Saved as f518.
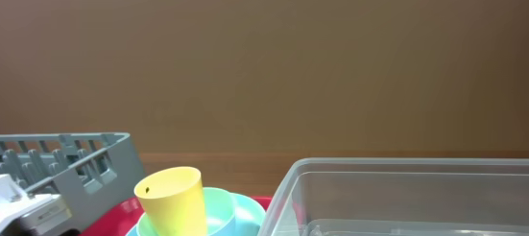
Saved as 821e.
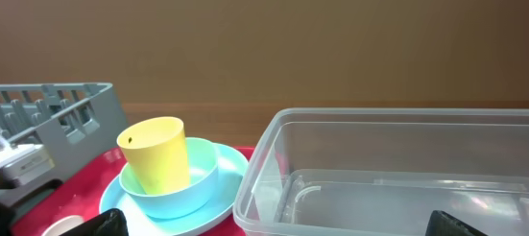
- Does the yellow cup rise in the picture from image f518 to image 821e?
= yes
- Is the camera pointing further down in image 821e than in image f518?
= yes
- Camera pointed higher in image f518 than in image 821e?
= yes
